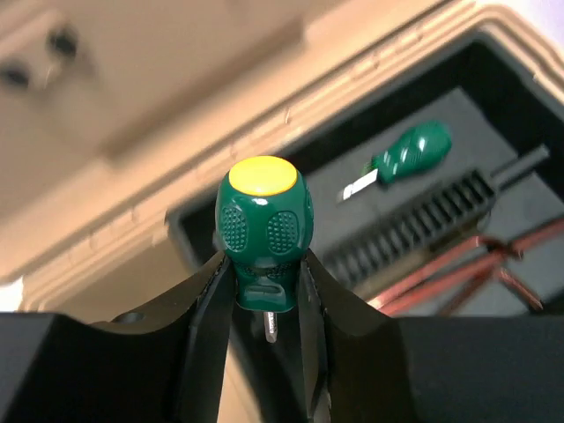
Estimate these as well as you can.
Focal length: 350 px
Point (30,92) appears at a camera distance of 0.175 m.
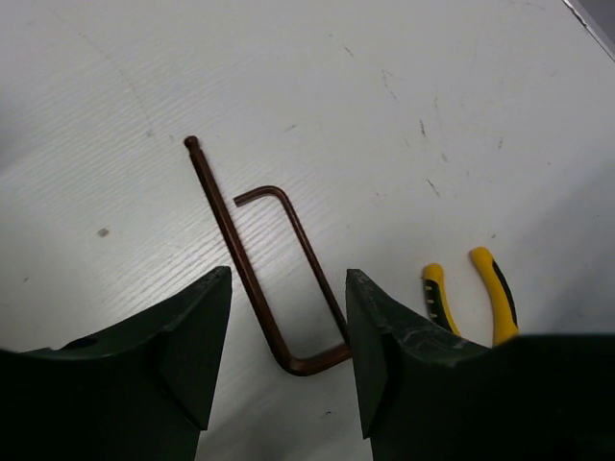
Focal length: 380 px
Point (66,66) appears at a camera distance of 0.259 m.
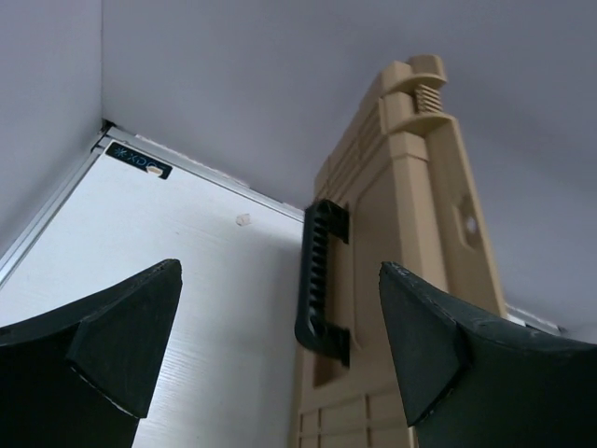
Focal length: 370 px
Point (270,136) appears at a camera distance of 0.626 m.
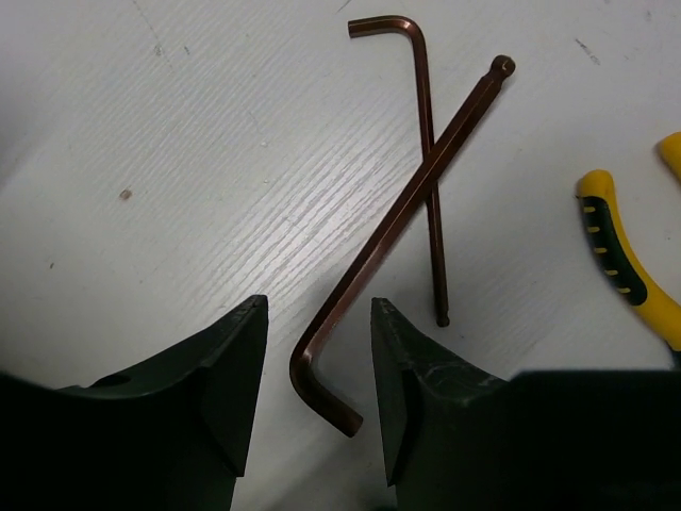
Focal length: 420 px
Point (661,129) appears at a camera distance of 0.183 m.
